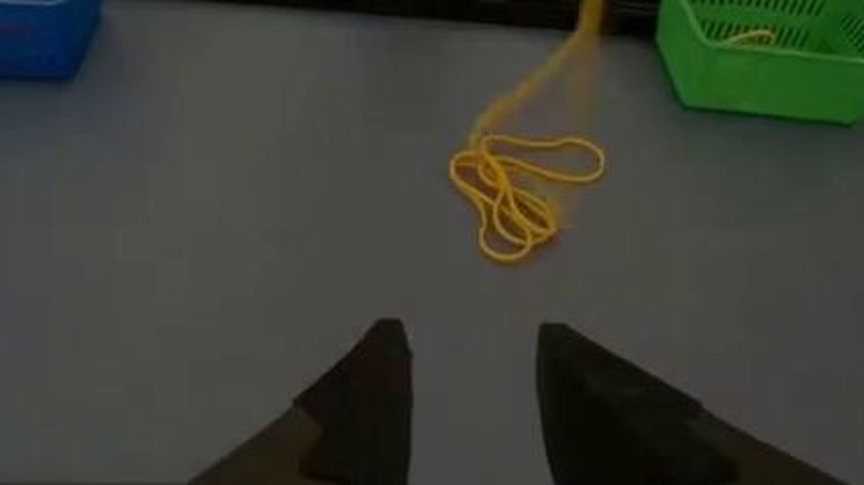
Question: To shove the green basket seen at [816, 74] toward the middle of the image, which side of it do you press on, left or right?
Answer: right

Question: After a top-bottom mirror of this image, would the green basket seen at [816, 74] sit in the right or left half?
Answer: right

